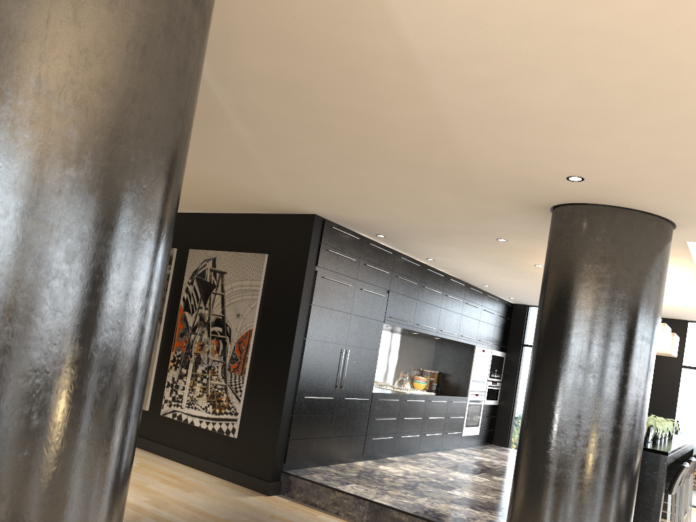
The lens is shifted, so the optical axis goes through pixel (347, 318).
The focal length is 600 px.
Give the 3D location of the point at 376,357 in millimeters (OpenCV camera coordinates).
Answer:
(337, 452, 7004)

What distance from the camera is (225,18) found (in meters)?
2.40

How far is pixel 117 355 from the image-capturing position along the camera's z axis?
44.1 inches

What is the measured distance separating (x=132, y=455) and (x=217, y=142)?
319 centimetres

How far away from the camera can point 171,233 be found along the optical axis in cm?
127

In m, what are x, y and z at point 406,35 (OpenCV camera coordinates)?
(0.23, -1.09, 2.31)

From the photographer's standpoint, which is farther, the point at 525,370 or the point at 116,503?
the point at 525,370

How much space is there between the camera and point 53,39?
39.1 inches

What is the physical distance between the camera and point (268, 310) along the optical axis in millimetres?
5991

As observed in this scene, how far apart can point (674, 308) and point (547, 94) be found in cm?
664

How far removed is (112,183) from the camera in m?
1.07

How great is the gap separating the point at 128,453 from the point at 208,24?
36.1 inches

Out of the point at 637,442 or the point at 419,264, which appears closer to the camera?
the point at 637,442

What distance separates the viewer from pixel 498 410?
34.6 feet

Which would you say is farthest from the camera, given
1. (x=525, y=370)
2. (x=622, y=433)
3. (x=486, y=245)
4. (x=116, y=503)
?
(x=525, y=370)

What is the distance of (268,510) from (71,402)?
4457 millimetres

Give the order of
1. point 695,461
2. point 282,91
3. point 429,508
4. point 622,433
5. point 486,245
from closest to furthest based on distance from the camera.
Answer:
1. point 282,91
2. point 622,433
3. point 429,508
4. point 486,245
5. point 695,461

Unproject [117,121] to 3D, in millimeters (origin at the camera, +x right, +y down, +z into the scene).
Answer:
(-408, -350, 1065)

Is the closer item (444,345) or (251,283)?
(251,283)

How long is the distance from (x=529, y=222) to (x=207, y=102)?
272cm

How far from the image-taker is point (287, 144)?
12.6 feet

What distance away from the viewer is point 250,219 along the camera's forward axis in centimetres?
629

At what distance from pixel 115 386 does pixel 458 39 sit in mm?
1858
